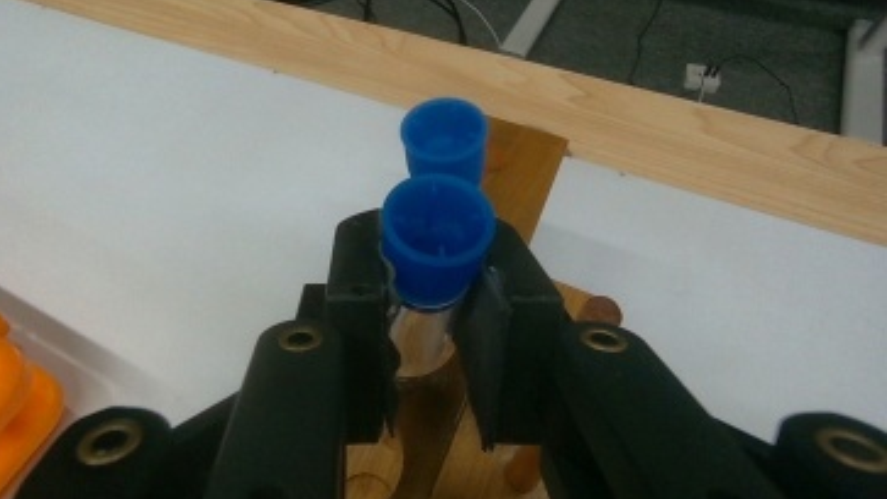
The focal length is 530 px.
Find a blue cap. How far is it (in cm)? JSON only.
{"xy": [438, 214], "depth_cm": 8.7}
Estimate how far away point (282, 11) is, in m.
0.398
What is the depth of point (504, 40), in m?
1.400
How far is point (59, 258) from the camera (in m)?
0.242
